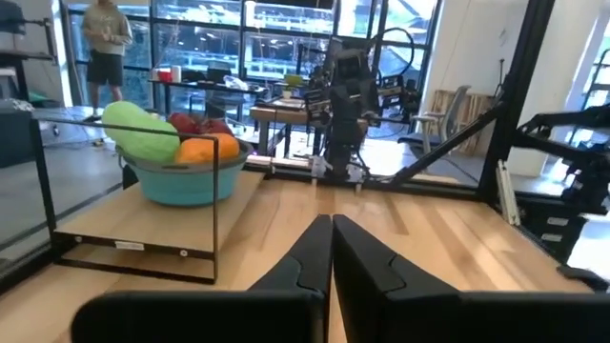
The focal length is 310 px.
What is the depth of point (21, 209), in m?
2.086
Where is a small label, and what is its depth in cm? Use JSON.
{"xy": [128, 246], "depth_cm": 36.0}
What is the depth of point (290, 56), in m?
4.199
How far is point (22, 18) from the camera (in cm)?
350.0
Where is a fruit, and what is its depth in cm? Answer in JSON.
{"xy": [213, 125], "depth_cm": 50.7}
